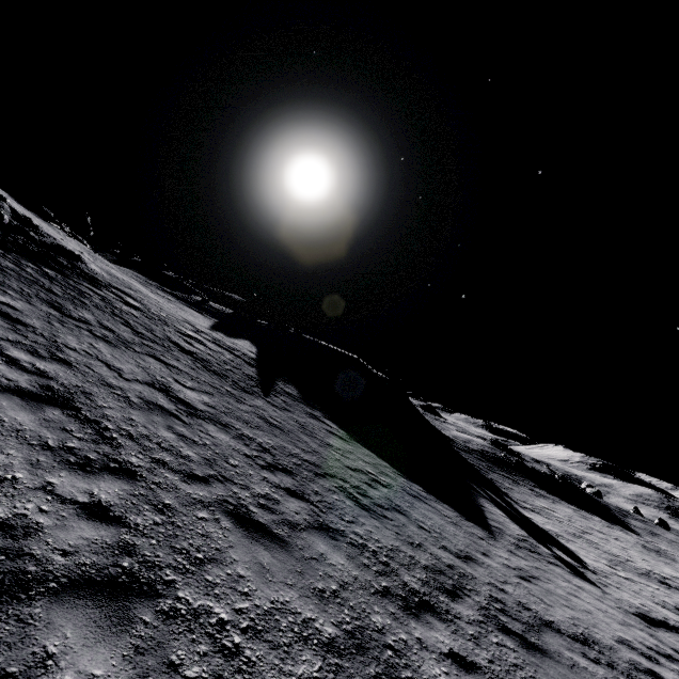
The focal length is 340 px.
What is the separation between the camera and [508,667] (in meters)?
5.74

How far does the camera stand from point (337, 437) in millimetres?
14873

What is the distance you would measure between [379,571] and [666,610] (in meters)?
16.4

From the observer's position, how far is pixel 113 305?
617 inches

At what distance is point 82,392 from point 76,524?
3.85 m

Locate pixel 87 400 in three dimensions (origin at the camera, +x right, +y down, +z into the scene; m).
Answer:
(-5.07, 1.25, 6.88)

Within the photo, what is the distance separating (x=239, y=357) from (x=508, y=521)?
1667 cm

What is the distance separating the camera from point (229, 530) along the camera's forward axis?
5.46m

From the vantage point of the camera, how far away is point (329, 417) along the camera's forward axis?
58.1 feet

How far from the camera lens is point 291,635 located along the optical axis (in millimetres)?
4220

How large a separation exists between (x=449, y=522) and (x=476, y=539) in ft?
3.18

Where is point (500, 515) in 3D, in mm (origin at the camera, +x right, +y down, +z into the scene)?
(8061, 8842, 17077)

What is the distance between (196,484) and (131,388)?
3.80 metres

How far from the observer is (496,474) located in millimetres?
34507

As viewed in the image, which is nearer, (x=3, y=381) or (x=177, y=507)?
(x=177, y=507)

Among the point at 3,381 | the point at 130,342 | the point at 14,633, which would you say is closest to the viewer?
the point at 14,633

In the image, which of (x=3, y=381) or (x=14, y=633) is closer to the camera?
(x=14, y=633)

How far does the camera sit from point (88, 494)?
4.64 meters

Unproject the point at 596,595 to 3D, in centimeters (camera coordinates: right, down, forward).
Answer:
(891, 889, 1179)

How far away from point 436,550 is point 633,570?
1850cm

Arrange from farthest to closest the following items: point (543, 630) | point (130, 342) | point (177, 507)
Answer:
point (130, 342) > point (543, 630) > point (177, 507)

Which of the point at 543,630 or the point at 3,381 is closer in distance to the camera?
the point at 3,381

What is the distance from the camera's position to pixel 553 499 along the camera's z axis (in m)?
36.5
